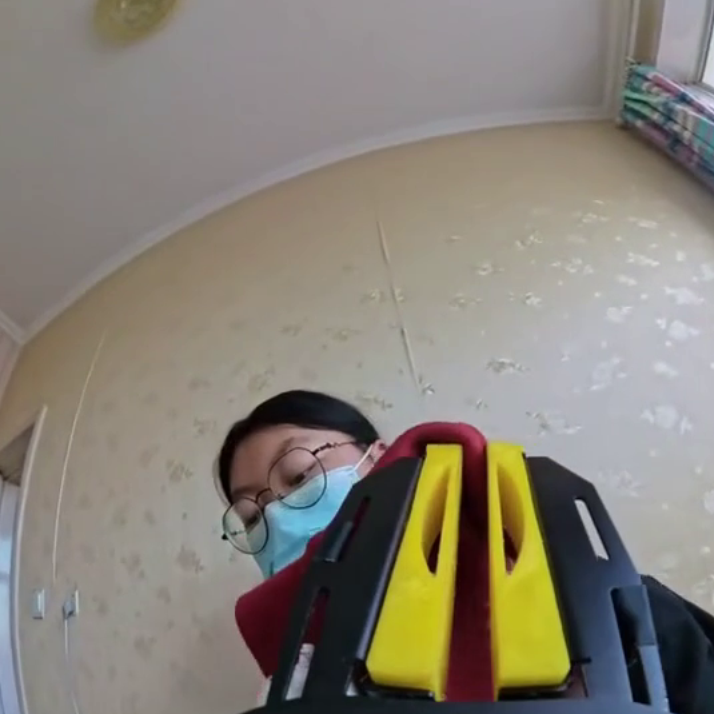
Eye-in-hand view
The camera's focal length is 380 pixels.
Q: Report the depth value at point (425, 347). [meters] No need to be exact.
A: ~0.77 meters
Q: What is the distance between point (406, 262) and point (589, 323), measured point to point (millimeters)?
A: ~475 millimeters
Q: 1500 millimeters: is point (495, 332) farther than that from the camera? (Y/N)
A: N
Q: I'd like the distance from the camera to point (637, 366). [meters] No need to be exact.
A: ~0.61 meters
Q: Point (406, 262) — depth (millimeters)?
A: ~967 millimeters
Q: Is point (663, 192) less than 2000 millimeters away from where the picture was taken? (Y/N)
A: Y
